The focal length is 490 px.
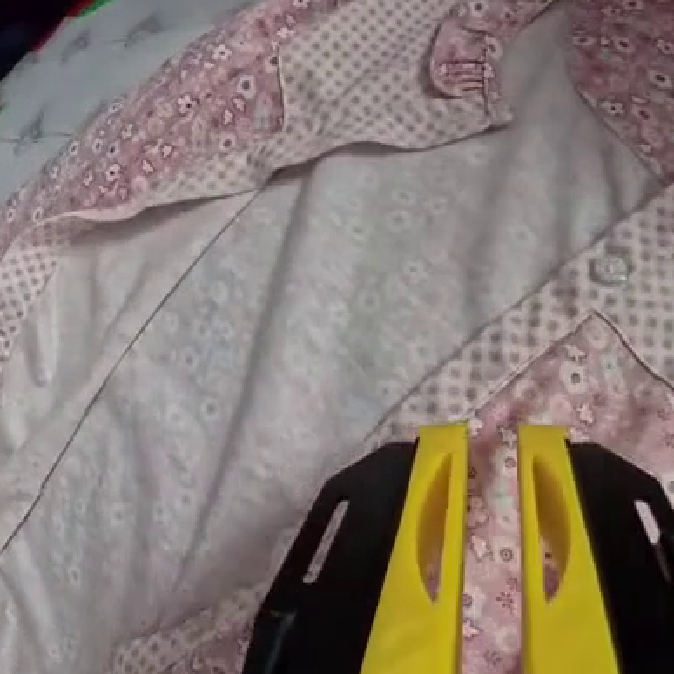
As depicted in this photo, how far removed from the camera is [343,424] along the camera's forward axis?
193 mm

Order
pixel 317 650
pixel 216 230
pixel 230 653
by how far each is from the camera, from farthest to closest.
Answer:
pixel 216 230, pixel 230 653, pixel 317 650

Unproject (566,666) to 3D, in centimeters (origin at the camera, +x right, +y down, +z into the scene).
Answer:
(3.0, 4.5, 5.2)

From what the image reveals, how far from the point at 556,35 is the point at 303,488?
26.6 cm

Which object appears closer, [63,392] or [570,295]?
[570,295]

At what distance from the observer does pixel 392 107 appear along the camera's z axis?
23.8cm

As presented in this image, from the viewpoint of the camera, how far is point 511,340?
0.609ft

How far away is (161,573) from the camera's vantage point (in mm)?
202

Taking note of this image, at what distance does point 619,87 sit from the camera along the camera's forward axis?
212 millimetres

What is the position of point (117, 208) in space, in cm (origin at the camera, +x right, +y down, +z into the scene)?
(-12.9, -7.7, 27.8)

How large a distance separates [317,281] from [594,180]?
0.433ft

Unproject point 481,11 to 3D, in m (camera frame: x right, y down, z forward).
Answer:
(0.068, -0.186, 0.242)

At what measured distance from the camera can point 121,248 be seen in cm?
27.2

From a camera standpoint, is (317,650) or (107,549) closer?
(317,650)

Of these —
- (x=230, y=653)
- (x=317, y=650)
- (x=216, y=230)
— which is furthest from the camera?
(x=216, y=230)

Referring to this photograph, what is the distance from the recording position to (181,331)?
236 mm

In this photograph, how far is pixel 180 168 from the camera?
270 mm

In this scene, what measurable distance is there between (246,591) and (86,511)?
4.12 inches

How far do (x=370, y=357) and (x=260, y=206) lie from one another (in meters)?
0.101

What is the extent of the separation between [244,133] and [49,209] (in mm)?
167

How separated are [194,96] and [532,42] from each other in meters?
0.191

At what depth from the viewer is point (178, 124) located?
28.1cm
